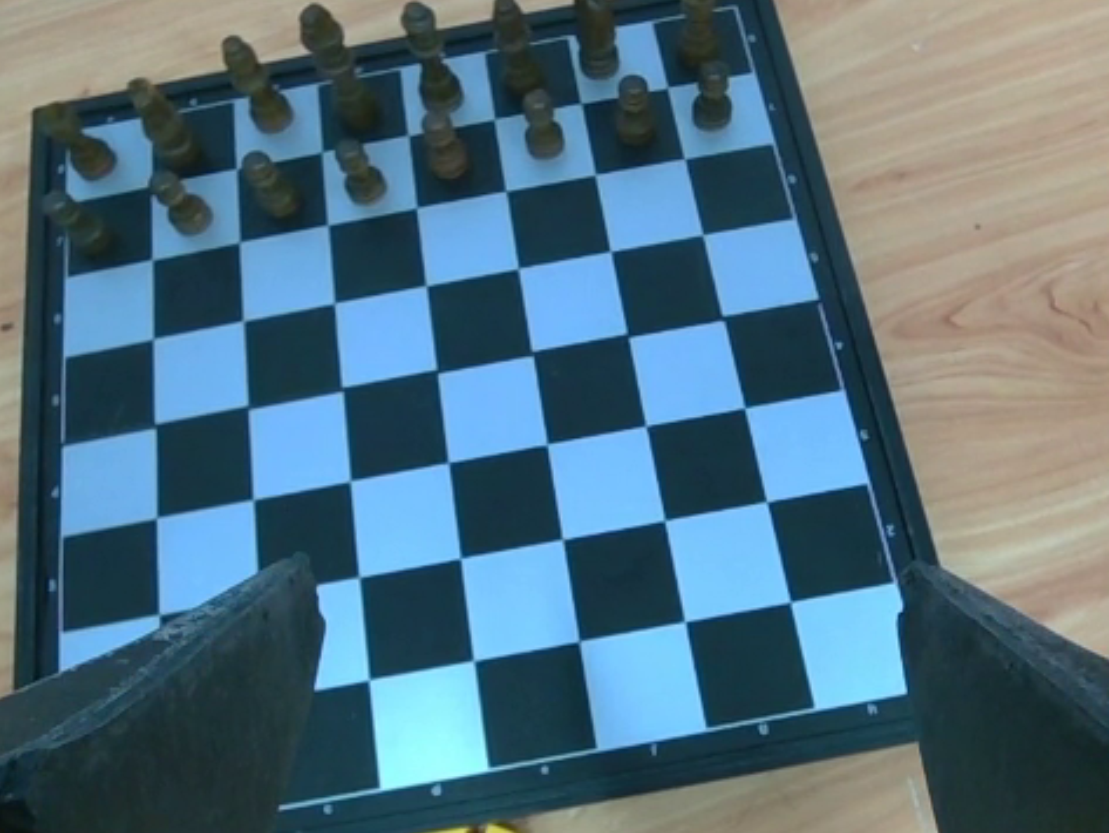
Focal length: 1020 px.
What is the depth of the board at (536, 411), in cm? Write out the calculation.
Physical span ≈ 31.3 cm
Endpoints: (21, 510), (873, 347)
Span in pixels = sqrt((873 - 21)^2 + (510 - 347)^2) = 867 px
Depth = focal length * physical span / span in pixels = 1020 * 31.3 / 867 = 36.8 cm
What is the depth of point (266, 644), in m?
0.13
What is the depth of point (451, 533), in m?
0.35
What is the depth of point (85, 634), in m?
0.35
